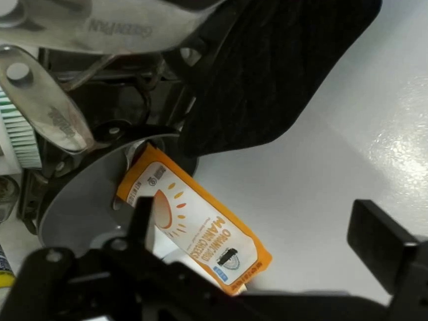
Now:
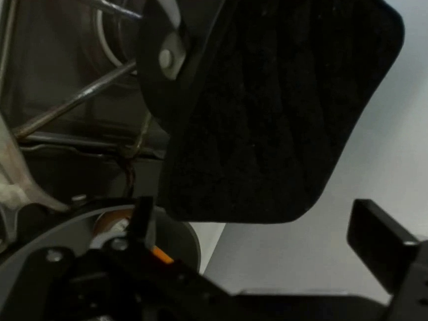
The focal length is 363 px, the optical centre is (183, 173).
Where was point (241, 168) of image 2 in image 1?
[235, 119]
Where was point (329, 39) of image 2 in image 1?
[316, 16]
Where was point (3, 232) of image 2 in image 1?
[67, 161]
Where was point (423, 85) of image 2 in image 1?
[397, 28]
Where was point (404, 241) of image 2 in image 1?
on the gripper
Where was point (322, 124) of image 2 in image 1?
[301, 76]
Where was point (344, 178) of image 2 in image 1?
[319, 96]
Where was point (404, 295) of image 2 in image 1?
on the gripper
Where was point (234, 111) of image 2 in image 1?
[233, 86]
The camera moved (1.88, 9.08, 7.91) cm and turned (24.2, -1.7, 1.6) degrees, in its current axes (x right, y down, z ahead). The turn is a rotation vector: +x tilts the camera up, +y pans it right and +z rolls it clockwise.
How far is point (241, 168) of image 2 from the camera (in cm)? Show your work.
In image 1: (235, 119)
Lens distortion: small
Without the rotation = (235, 119) rotated by (-24.2, 1.7, -1.6) degrees = (248, 274)
Parallax in y = 274 − 168 = 106 px
Pixels from centre = 274 − 173 = 101 px
Depth = (focal length × move down − pixels from centre × move ahead) / parallax = (363 × 9.08 − 101 × 7.91) / 106 = (3296.04 − 798.91) / 106 = 2497.13 / 106 = 23.6 cm
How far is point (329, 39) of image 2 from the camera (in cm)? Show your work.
In image 1: (316, 16)
Lens distortion: small
Without the rotation = (316, 16) rotated by (-24.2, 1.7, -1.6) degrees = (315, 174)
Parallax in y = 174 − 39 = 135 px
Pixels from centre = 174 − 173 = 1 px
Depth = (focal length × move down − pixels from centre × move ahead) / parallax = (363 × 9.08 − 1 × 7.91) / 135 = (3296.04 − 7.91) / 135 = 3288.13 / 135 = 24.4 cm
